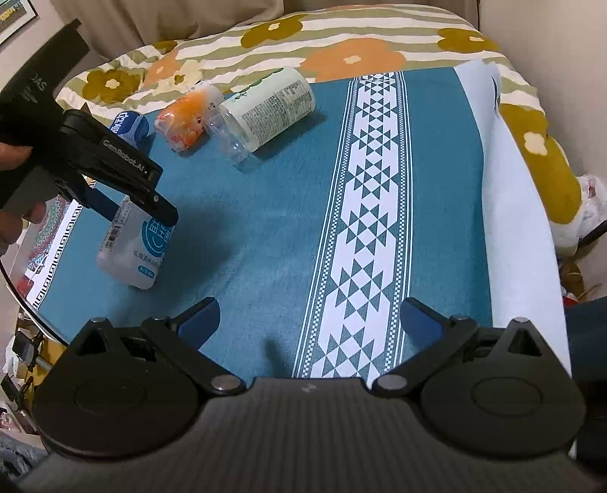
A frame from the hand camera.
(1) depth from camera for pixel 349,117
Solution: Roughly 28.6 cm.
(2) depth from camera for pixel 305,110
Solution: Roughly 27.5 cm.
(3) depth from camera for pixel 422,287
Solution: Roughly 18.5 cm.
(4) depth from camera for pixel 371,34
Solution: Roughly 71.4 cm.
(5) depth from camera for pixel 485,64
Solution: Roughly 25.0 cm.
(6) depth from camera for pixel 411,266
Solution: Roughly 19.5 cm.
